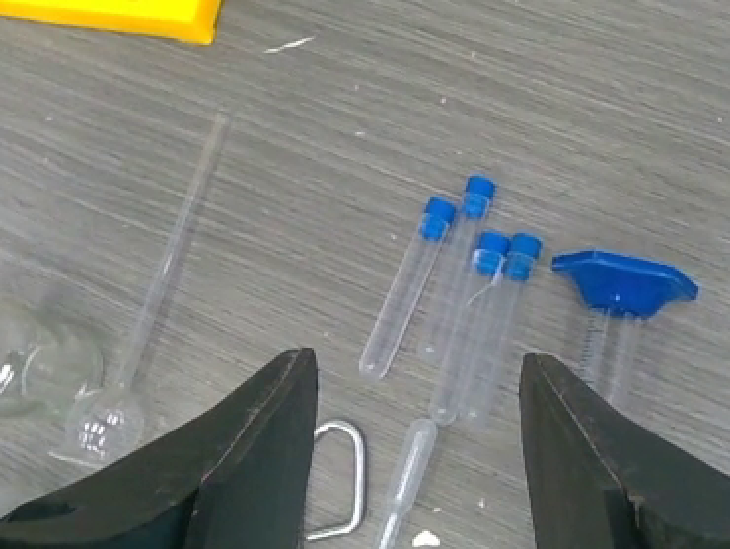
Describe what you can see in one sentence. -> Between two black gripper fingers, I see a grey streaked surface holding clear tubes with blue caps, a clear dropper, a blue piece with clear tubes below it, clear rounded labware, a bent metal piece and the edge of something yellow.
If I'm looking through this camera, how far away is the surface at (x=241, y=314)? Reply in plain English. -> The distance from the camera to the surface at (x=241, y=314) is 0.356 m.
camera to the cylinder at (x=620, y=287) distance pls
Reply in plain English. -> The distance between the lens and the cylinder at (x=620, y=287) is 0.286 m.
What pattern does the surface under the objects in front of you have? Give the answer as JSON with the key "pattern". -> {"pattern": "fine streaks, like wood grain"}
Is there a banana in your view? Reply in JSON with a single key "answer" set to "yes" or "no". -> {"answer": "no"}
